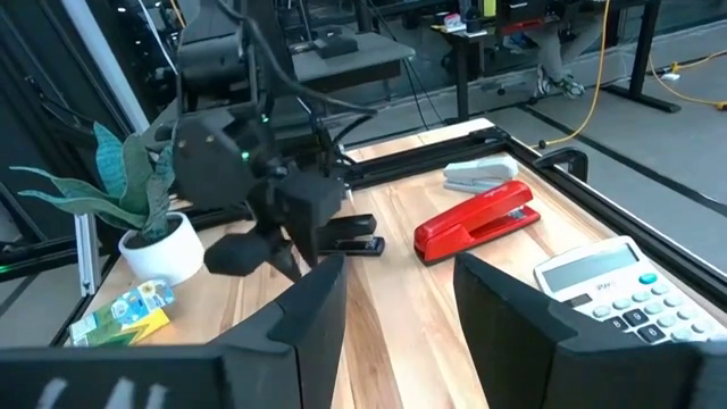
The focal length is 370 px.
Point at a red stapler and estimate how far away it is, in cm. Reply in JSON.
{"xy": [489, 216], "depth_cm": 47.5}
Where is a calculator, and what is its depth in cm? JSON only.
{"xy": [602, 277], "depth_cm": 36.6}
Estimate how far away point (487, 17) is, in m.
2.325
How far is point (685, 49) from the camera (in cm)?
345.8
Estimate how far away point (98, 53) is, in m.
2.734
